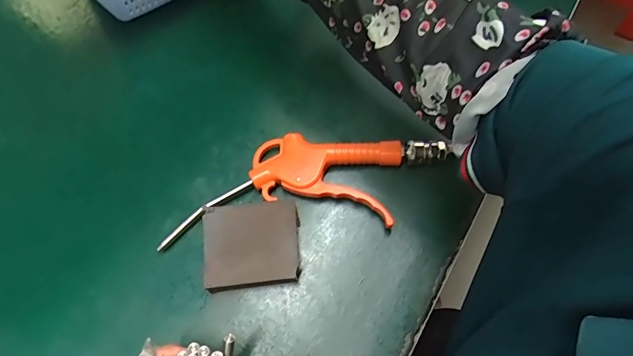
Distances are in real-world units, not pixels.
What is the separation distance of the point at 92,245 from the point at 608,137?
40.5cm

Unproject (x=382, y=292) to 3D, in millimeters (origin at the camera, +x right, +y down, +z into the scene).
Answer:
(56, 97, 334)

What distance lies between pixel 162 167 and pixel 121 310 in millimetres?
139

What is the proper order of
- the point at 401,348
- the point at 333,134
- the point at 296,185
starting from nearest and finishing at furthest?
1. the point at 401,348
2. the point at 296,185
3. the point at 333,134

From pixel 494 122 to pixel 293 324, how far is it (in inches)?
8.76

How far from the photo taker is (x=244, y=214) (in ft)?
1.116

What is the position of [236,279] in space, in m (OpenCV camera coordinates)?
(-0.065, 0.082, 0.319)

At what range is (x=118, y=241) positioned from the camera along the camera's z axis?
369 mm

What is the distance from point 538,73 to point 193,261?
0.977 ft

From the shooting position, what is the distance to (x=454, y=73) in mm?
226

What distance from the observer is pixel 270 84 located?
17.01 inches

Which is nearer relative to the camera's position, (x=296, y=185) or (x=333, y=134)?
(x=296, y=185)

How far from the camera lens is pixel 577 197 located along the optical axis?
0.192 metres

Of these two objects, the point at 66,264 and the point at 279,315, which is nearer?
the point at 279,315

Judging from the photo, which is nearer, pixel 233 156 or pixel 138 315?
pixel 138 315

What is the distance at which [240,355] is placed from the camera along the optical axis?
32.0 centimetres

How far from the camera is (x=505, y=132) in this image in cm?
21.8

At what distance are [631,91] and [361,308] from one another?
23.7cm

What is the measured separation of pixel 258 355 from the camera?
1.053ft

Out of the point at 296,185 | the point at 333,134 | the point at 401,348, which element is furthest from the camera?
the point at 333,134

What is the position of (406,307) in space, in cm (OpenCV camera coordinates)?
(7.5, 10.8, 32.9)

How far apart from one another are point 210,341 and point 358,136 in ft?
0.761

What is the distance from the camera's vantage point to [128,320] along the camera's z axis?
337 mm
